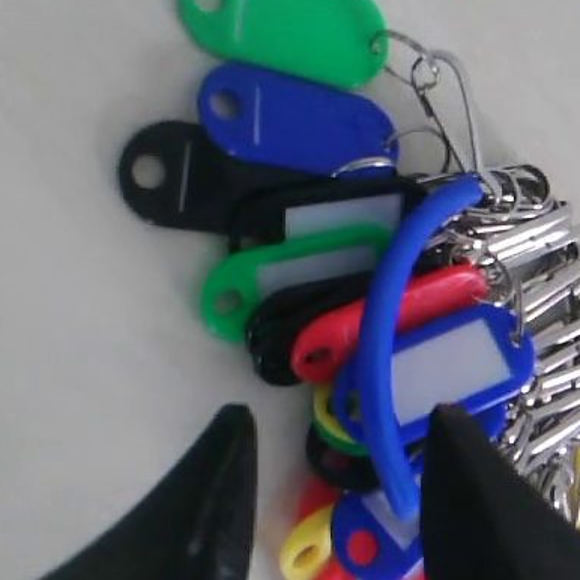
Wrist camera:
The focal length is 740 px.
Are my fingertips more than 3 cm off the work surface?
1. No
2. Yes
2
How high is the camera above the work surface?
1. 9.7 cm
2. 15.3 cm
2
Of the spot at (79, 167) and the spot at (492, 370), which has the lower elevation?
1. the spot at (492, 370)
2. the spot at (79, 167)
2
